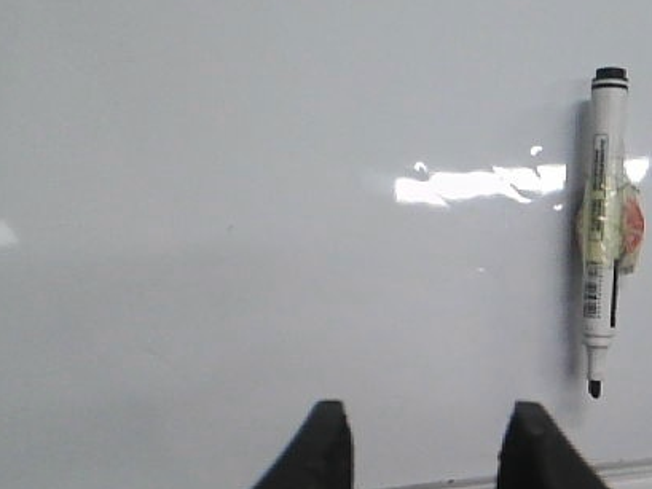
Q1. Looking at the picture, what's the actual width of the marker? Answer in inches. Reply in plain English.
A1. 0.6 inches

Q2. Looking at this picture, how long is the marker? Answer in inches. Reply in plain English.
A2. It's 5.5 inches long.

